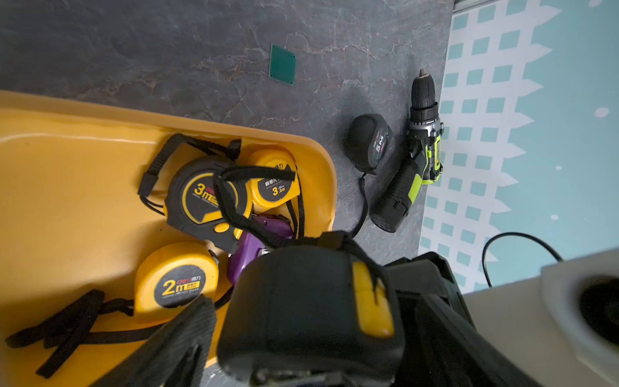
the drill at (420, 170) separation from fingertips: 358 mm
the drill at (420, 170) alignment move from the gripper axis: 194 mm to the right, then 58 mm down
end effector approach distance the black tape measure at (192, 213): 83 mm
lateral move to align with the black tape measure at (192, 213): 94 mm to the left
